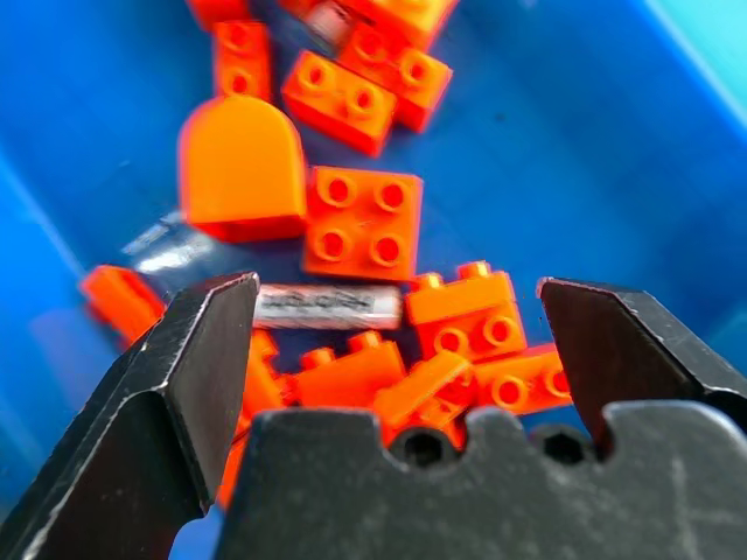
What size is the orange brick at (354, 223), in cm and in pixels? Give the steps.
Actual size: about 3.2 cm
Edge pixels: (309, 219), (418, 229)
Apparent size = sqrt((418 - 309)^2 + (229 - 219)^2) = 109 px
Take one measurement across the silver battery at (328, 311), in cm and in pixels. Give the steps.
Actual size: about 1.3 cm
Edge pixels: (328, 286), (328, 328)
Apparent size = 328 - 286 = 42 px
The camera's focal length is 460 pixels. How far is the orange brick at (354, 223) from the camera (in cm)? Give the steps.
Depth = focal length * actual size / apparent size = 460 * 3.2 / 109 = 13.5 cm
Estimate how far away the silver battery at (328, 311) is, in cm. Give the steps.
Depth = focal length * actual size / apparent size = 460 * 1.3 / 42 = 14.2 cm
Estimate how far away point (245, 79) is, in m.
0.146
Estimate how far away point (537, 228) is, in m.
0.152
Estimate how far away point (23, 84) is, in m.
0.152
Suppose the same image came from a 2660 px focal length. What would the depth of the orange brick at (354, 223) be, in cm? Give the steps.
Depth = focal length * actual size / apparent size = 2660 * 3.2 / 109 = 78.1 cm
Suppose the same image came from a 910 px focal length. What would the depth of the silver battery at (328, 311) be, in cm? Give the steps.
Depth = focal length * actual size / apparent size = 910 * 1.3 / 42 = 28.2 cm
